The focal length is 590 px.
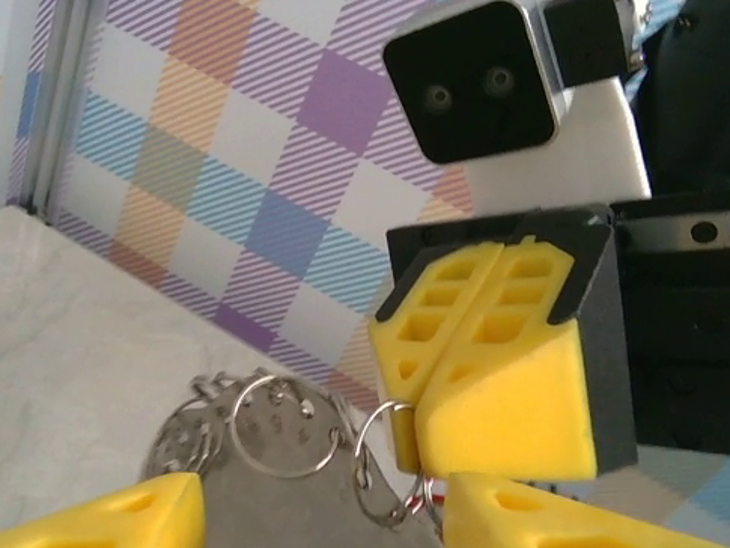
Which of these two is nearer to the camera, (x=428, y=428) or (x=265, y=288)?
(x=428, y=428)

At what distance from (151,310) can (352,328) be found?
0.248 metres

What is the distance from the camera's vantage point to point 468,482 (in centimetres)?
8.5

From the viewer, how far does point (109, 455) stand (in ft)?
1.616

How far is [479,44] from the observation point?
0.510 feet

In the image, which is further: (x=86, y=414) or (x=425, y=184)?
(x=425, y=184)

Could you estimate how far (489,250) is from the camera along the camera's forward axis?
15.8cm

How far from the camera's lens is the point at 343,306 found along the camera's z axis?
0.743 m

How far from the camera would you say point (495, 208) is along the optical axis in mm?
192

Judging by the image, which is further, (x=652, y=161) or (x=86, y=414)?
(x=86, y=414)

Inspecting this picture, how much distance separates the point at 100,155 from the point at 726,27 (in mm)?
729

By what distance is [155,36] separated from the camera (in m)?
0.682

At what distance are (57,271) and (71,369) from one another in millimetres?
161

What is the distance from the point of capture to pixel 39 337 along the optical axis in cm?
56.6

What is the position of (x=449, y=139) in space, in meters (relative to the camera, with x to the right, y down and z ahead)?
(0.024, -0.039, 0.175)

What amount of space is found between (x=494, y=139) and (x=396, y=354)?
0.073m

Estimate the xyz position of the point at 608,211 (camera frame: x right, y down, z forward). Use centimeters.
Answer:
(6.4, -1.7, 16.1)
